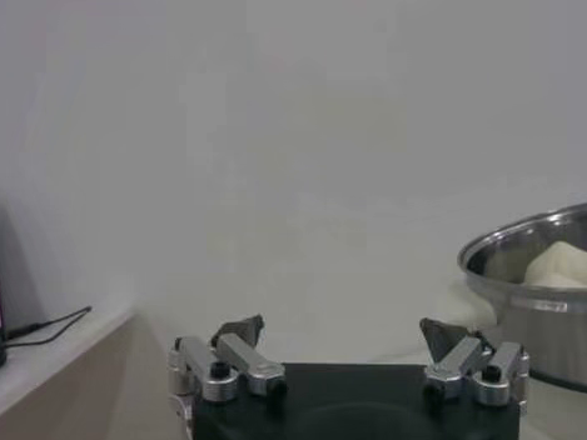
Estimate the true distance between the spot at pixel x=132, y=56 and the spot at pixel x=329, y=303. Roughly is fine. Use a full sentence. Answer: The direct distance between the spot at pixel x=132, y=56 and the spot at pixel x=329, y=303 works out to 496 mm.
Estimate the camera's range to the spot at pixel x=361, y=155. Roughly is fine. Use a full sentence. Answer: The spot at pixel x=361, y=155 has a depth from the camera of 639 mm.
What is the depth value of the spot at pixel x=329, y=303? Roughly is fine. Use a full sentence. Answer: Along the camera's viewing axis, the spot at pixel x=329, y=303 is 675 mm out.
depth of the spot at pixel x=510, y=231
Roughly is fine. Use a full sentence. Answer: Relative to the camera, the spot at pixel x=510, y=231 sits at a depth of 451 mm.
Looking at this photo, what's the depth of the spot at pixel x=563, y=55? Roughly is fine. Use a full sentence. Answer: Relative to the camera, the spot at pixel x=563, y=55 sits at a depth of 588 mm.
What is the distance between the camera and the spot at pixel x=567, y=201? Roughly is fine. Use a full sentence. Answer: The image puts the spot at pixel x=567, y=201 at a depth of 616 mm.
